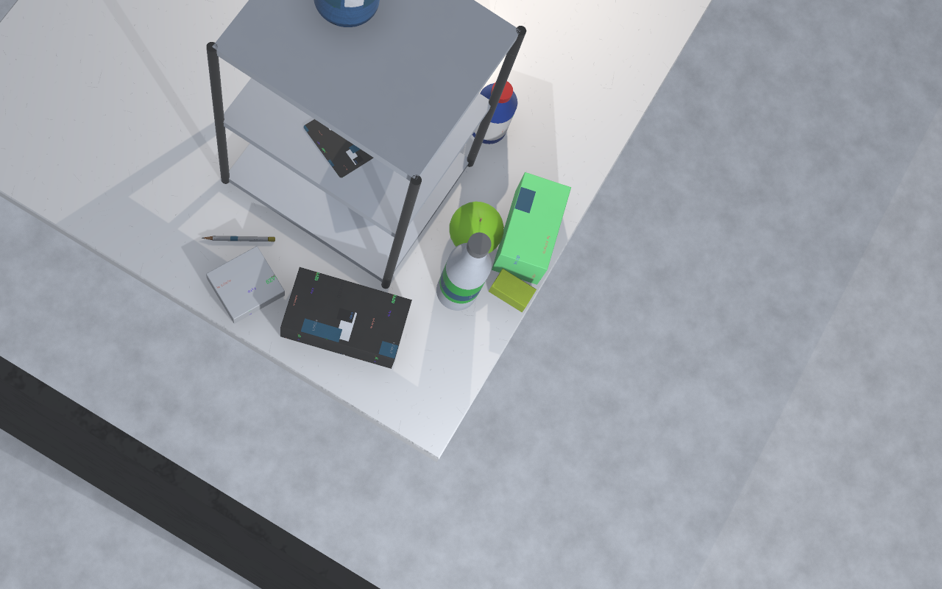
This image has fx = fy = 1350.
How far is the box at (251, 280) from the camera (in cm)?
186.8
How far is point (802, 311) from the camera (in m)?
2.851
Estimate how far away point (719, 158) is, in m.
2.917
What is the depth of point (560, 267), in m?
2.802
